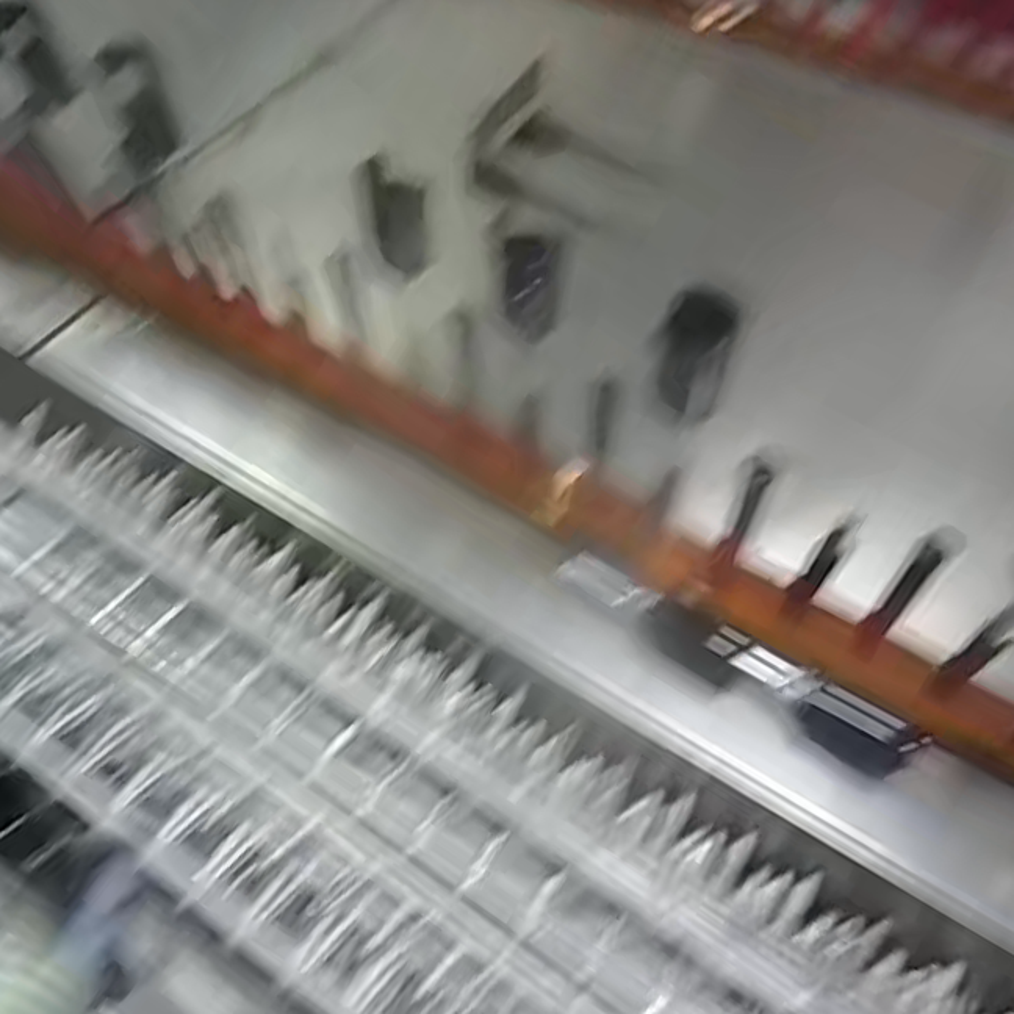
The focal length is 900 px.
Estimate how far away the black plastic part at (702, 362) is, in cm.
46.6
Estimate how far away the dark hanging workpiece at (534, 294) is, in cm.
52.1
